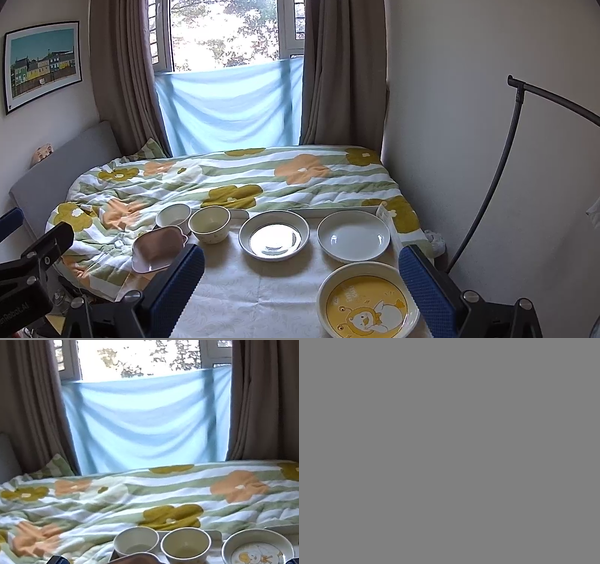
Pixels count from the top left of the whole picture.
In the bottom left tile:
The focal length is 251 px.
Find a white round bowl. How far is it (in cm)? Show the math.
Position in the image: (135, 542)
Endpoints: (113, 542), (160, 540)
Size in pixels = √((160 - 113)² + (542 - 540)²) = 47 px
Actual size ≈ 11.6 cm
Distance from the camera = focal length · actual size / size in pixels = 251 · 11.6 / 47 = 61.9 cm
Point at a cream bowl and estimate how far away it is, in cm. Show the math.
Position in the image: (186, 548)
Endpoints: (161, 549), (209, 549)
Size in pixels = 209 - 161 = 48 px
Actual size ≈ 11.2 cm
Distance from the camera = focal length · actual size / size in pixels = 251 · 11.2 / 48 = 58.6 cm
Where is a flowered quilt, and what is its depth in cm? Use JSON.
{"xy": [138, 499], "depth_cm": 121.1}
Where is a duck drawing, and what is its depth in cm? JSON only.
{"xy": [259, 555], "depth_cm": 55.9}
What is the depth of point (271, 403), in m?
1.380
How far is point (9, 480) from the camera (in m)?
1.385
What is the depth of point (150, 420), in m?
1.630
